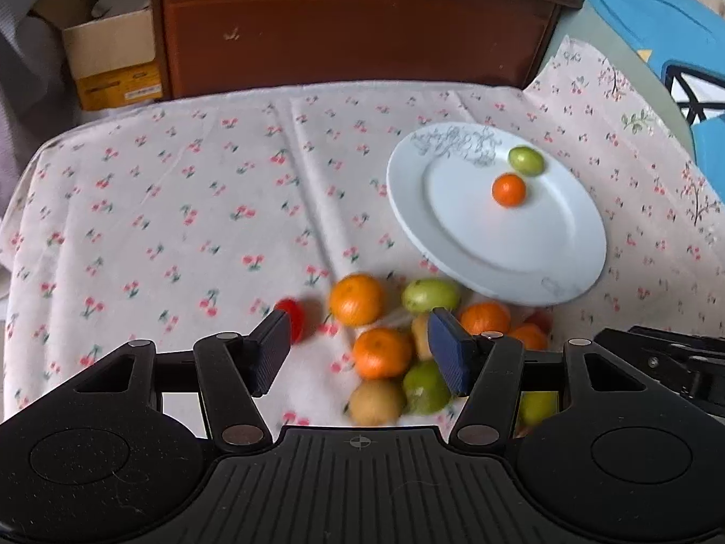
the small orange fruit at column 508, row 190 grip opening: 1.2 inches
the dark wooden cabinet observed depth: 14.1 inches
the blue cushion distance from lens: 10.7 inches
